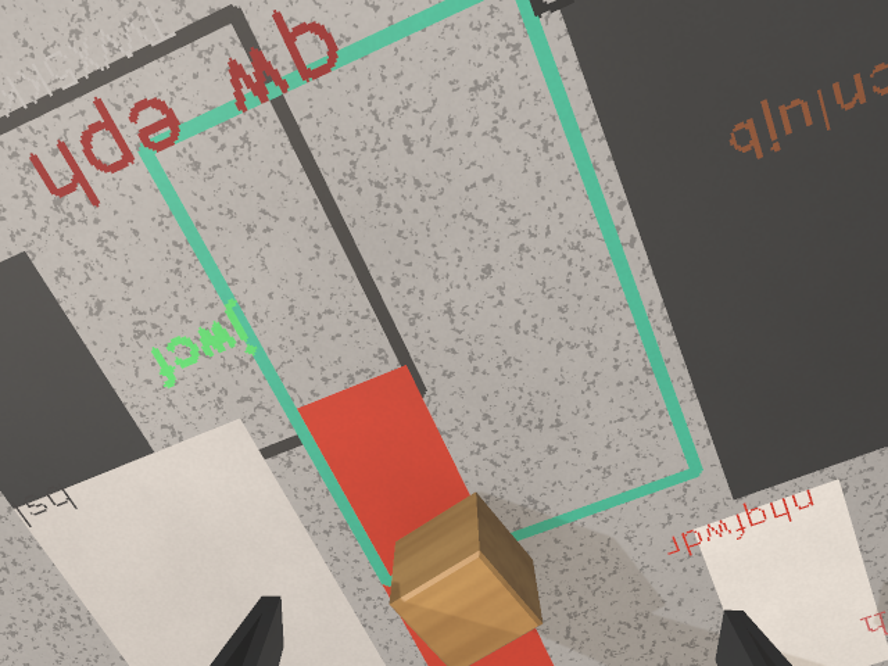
[request] Follow the gripper's pointing line: does it get within 1.5 inches of the point at (x=276, y=328)?
Options: No | Yes
[reply] No
[request] What's the distance between the gripper's fingertips and the point at (x=484, y=493)?
Options: 11 inches | 1 inch | 2 inches | 5 inches
[reply] 1 inch
[request] After a 1.9 inches push forward along its pointing axis, is the end effector still shy of the point at (x=276, y=328)?
Options: No | Yes
[reply] No
